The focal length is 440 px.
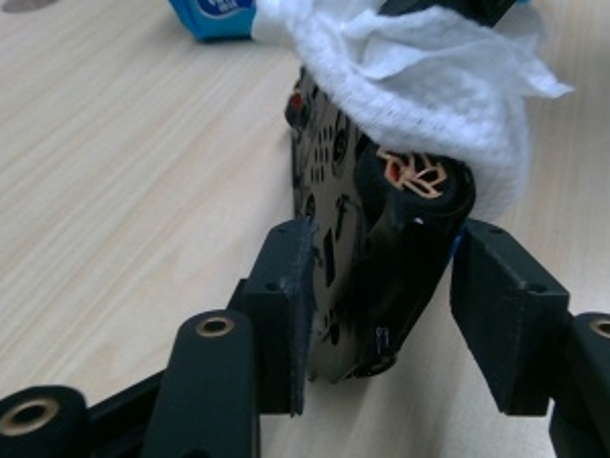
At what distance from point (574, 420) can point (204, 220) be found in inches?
5.75

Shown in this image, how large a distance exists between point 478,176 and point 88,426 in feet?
0.244

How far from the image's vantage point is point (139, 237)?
18.1 centimetres

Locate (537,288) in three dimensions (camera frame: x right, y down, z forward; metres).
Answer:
(0.038, 0.010, 0.068)

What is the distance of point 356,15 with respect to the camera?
0.298 ft

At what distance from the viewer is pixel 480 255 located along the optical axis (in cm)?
8.2

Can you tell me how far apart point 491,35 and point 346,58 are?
0.029 meters

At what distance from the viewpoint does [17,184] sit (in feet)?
0.704

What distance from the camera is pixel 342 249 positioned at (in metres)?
0.089

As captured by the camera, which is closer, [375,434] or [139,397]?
[139,397]

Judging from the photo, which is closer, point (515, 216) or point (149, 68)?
point (515, 216)

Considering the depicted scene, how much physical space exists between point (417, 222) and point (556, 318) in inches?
1.05

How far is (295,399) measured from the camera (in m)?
0.078

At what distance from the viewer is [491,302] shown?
0.258 ft

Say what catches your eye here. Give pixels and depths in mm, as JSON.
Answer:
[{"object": "black toy car", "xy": [377, 255], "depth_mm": 77}]

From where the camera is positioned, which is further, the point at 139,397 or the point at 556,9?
the point at 556,9

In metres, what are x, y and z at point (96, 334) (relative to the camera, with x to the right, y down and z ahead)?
(-0.070, 0.036, 0.156)

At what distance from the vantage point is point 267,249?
0.086 m
